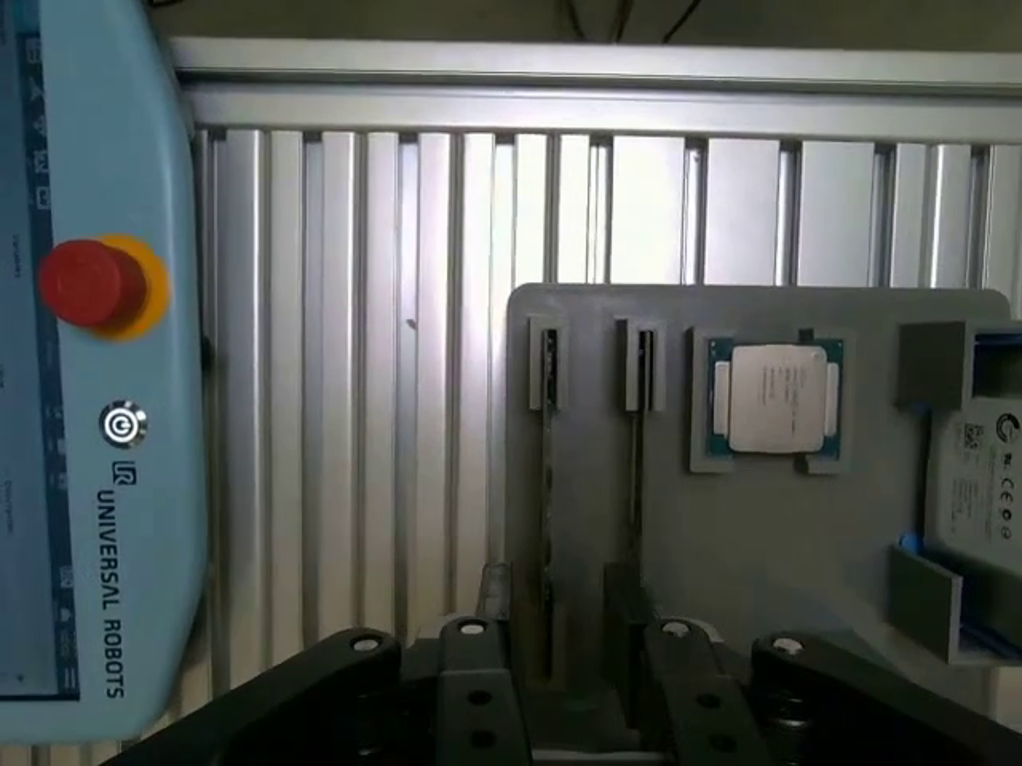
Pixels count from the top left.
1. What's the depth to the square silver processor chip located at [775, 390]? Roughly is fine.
24 cm
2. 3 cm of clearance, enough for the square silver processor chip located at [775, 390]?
no
